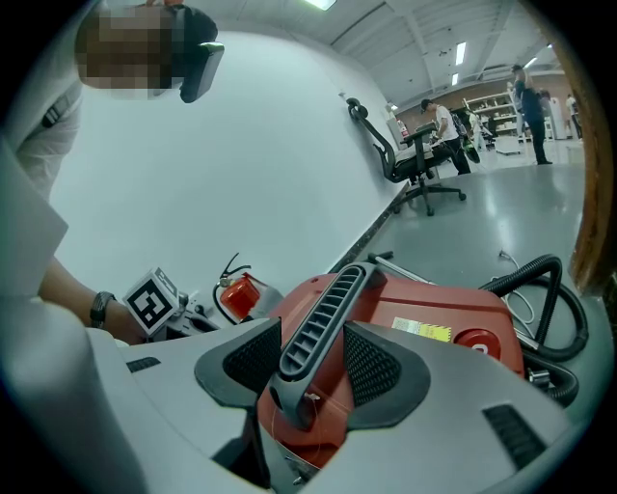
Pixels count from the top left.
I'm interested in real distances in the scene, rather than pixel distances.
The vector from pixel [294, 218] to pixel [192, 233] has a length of 46.7 centimetres.
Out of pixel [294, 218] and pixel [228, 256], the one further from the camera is pixel [294, 218].
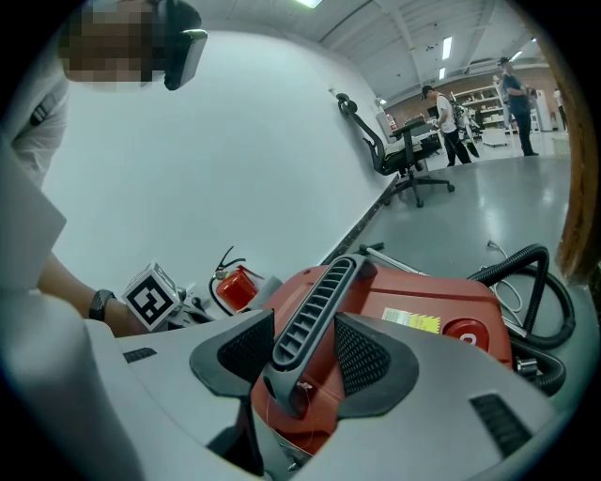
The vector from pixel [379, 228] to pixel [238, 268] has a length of 101.1 centimetres.
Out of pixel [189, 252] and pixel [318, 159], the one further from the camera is pixel [318, 159].
